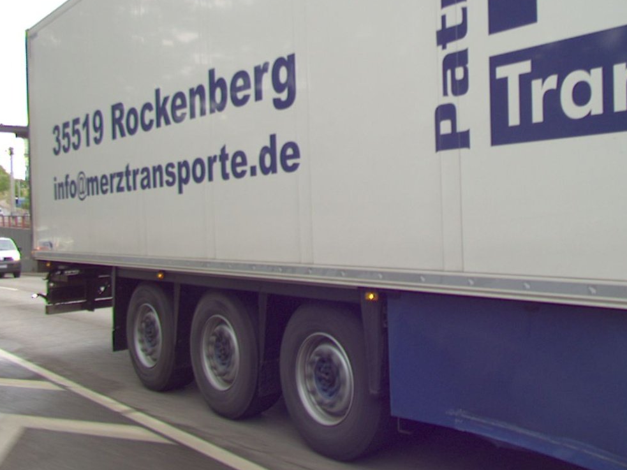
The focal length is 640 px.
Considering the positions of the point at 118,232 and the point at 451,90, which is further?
the point at 118,232

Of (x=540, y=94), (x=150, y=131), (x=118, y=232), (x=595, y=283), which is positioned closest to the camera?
(x=595, y=283)

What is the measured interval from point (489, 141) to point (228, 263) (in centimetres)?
242

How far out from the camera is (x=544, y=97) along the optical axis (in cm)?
275

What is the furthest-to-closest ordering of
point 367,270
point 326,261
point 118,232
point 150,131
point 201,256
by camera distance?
point 118,232, point 150,131, point 201,256, point 326,261, point 367,270

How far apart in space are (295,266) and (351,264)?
0.54 meters

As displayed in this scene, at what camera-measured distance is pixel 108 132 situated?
21.5ft

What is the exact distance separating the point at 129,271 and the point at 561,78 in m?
4.67

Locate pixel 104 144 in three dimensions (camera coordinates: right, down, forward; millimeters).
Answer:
(-2058, -879, 6522)

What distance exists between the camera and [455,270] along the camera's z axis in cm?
306

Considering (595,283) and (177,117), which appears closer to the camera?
(595,283)

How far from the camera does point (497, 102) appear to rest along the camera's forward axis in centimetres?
294

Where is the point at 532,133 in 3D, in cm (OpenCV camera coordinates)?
(99, -45, 280)

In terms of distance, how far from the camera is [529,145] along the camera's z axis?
111 inches

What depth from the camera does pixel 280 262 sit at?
14.1 ft

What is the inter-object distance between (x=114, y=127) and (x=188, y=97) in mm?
1467

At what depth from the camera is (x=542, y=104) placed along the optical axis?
9.10 feet

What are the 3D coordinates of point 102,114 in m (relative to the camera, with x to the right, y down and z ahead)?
(-2.11, -1.19, 6.60)

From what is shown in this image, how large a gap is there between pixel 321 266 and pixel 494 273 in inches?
51.7

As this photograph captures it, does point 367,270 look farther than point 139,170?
No

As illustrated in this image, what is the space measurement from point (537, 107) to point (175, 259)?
3.51 meters

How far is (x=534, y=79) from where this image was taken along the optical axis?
2.77 meters

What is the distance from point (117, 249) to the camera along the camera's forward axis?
6.45 metres
